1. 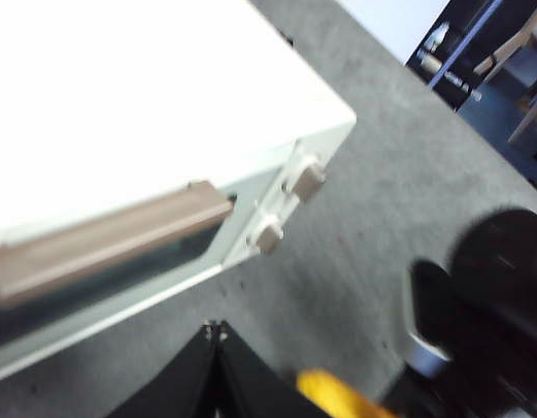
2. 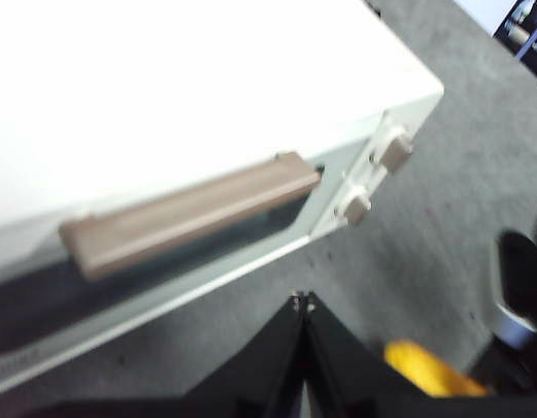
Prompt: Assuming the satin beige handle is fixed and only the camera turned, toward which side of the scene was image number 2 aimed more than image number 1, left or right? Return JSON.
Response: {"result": "left"}

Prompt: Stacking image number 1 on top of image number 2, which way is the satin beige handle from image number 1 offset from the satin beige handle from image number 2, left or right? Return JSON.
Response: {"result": "left"}

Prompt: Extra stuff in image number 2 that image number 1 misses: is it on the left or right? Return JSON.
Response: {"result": "left"}

